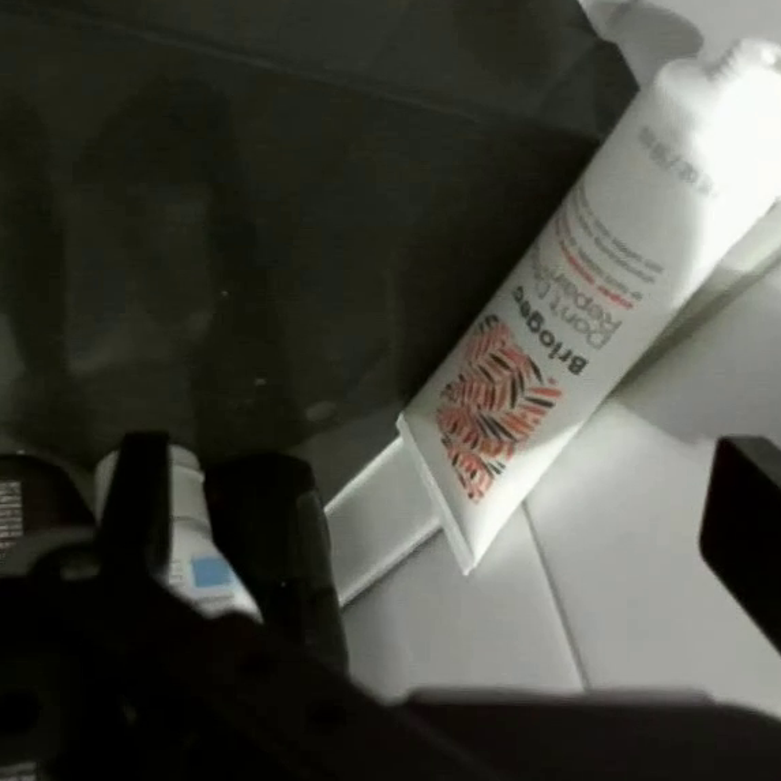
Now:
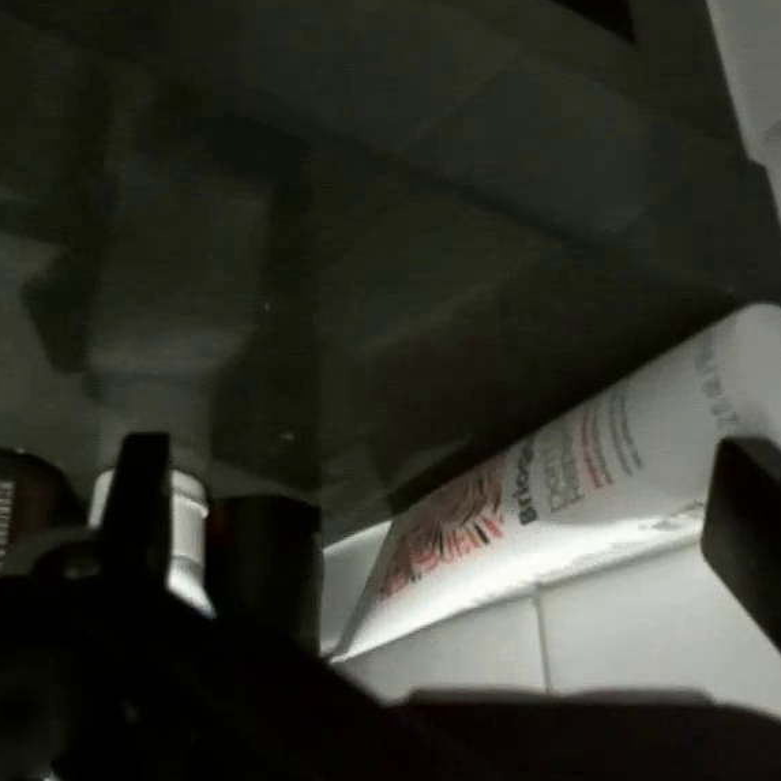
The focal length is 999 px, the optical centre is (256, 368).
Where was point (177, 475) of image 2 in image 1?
[172, 448]
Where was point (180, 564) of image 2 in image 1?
[185, 525]
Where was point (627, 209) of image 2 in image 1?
[494, 85]
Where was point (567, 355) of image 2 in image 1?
[481, 236]
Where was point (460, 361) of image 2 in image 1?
[389, 264]
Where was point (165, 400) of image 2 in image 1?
[139, 365]
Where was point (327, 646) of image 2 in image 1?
[345, 593]
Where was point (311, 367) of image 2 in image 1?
[261, 299]
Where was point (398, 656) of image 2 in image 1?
[409, 577]
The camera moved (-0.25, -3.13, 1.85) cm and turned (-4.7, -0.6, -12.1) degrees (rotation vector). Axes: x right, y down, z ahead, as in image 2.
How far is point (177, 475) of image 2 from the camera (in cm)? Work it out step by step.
Match in image 1: (172, 448)
Lens distortion: small
Without the rotation = (172, 448) rotated by (4.7, 0.6, 12.1) degrees = (176, 348)
Parallax in y = 348 - 475 = -127 px
Pixels from centre = 348 - 368 = -20 px
Depth = (focal length * move down - pixels from centre * move ahead) / parallax = (999 * (-3.13) - (-20) * 1.85) / (-127) = (-3126.87 - (-37)) / (-127) = -3089.87 / (-127) = 24.3 cm
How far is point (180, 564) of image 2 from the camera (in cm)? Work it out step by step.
Match in image 1: (185, 525)
Lens distortion: small
Without the rotation = (185, 525) rotated by (4.7, 0.6, 12.1) degrees = (174, 425)
Parallax in y = 425 - 564 = -139 px
Pixels from centre = 425 - 368 = 57 px
Depth = (focal length * move down - pixels from centre * move ahead) / parallax = (999 * (-3.13) - 57 * 1.85) / (-139) = (-3126.87 - 105.45) / (-139) = -3232.32 / (-139) = 23.3 cm
